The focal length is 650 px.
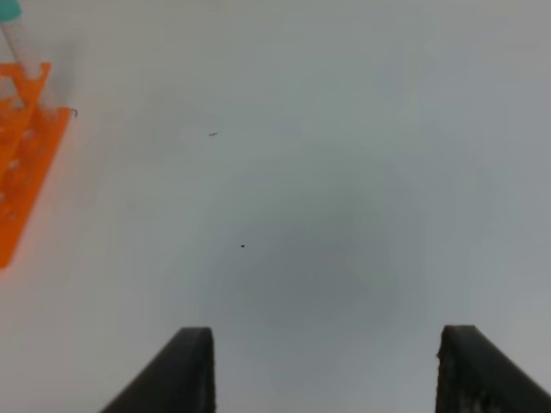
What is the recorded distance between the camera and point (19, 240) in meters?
0.481

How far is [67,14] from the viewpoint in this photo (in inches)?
26.60

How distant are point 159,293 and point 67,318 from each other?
0.197 feet

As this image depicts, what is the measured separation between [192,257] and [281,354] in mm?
100

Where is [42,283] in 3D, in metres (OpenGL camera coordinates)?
(-0.157, -0.052, -0.454)

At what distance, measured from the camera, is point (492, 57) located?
589 millimetres

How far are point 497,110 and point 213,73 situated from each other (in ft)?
0.824

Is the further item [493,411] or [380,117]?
[380,117]

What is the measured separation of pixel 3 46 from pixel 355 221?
39.0cm

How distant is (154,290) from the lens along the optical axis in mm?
443

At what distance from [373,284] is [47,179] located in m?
0.268

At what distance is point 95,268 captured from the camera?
18.09 inches

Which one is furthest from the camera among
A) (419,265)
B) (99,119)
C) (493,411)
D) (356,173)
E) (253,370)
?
(99,119)

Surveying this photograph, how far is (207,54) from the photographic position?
619 mm

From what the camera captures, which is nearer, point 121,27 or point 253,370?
point 253,370

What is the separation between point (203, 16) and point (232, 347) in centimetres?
37.8

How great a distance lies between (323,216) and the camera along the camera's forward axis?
0.475 metres

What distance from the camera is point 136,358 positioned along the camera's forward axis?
410mm

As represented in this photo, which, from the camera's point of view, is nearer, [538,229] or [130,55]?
[538,229]

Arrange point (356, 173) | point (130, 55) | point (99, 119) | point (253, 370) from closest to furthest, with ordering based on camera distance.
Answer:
point (253, 370)
point (356, 173)
point (99, 119)
point (130, 55)

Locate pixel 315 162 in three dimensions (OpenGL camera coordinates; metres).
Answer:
(0.032, 0.034, -0.514)

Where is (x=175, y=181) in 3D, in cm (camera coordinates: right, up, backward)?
(-7.7, 2.0, -51.0)

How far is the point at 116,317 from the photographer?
43.1 centimetres
